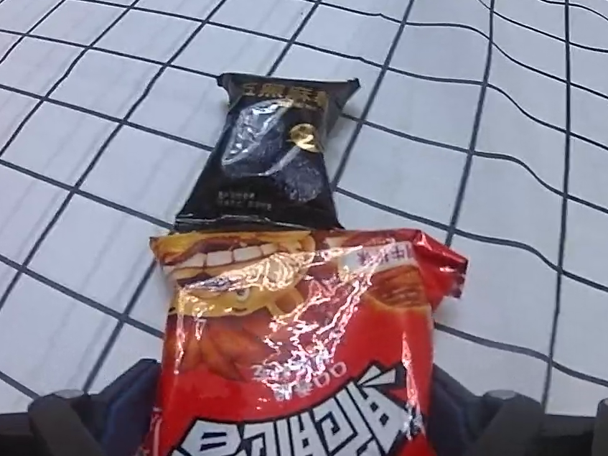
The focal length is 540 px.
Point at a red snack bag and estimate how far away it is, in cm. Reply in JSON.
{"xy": [293, 396], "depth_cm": 11.6}
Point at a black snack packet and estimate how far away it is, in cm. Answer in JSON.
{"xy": [265, 172], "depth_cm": 17.2}
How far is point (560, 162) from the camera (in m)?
0.208
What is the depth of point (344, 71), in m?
0.233
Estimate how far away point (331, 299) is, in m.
0.126
